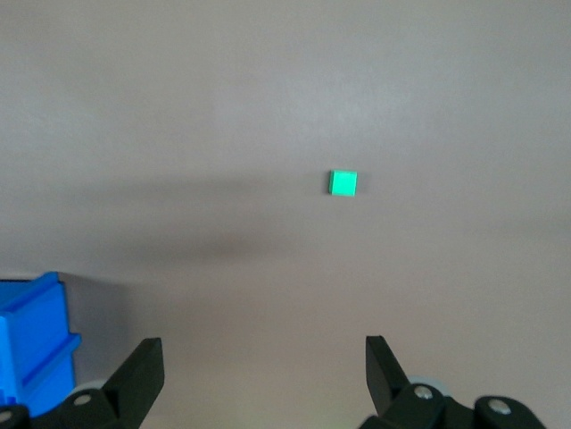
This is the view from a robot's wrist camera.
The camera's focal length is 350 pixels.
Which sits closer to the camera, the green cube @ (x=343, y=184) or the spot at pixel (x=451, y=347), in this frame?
The green cube @ (x=343, y=184)
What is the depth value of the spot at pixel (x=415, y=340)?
0.619 m
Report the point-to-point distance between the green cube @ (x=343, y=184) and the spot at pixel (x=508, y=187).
0.277 m
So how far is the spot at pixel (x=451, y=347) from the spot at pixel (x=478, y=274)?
0.143 m
